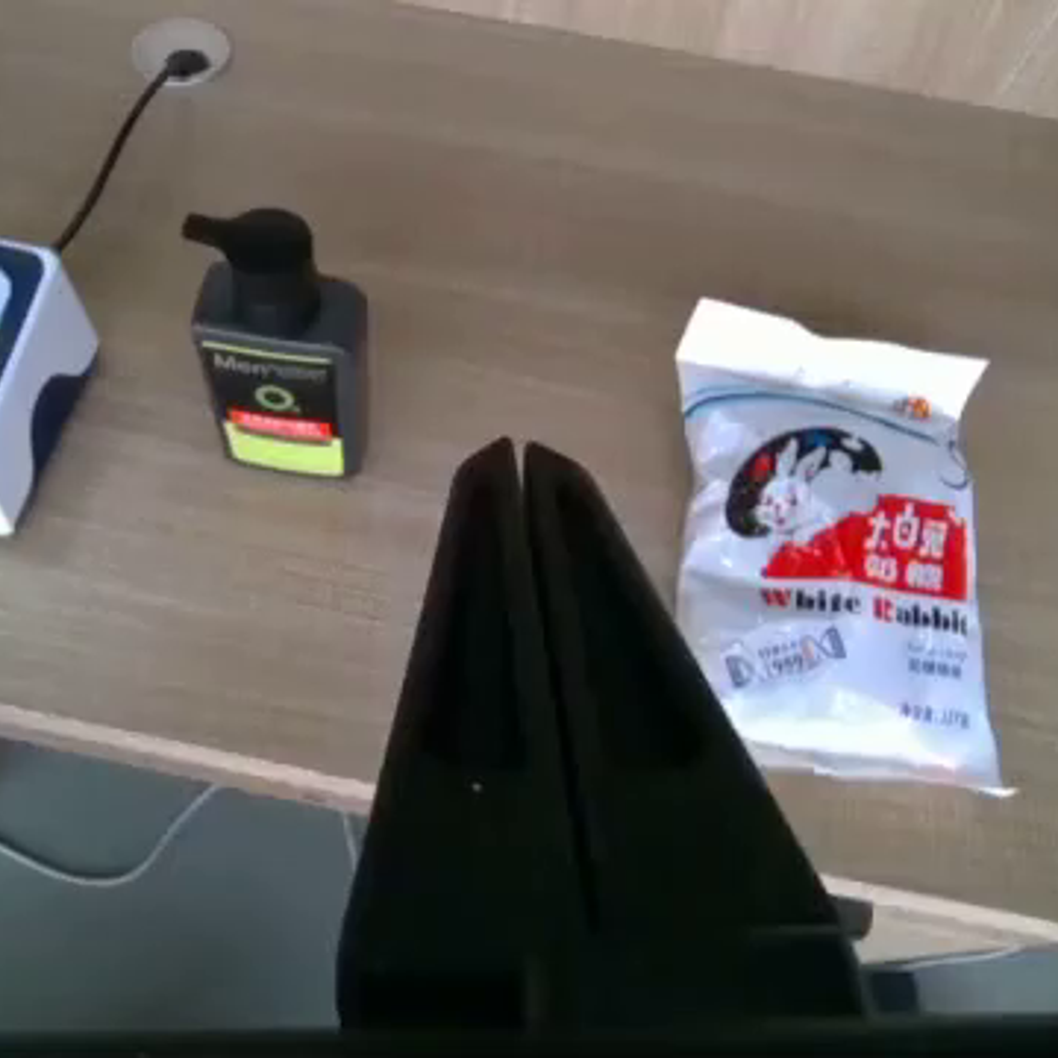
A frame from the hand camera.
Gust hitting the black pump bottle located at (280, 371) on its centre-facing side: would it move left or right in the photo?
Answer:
left
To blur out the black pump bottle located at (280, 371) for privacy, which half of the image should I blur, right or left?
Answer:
left
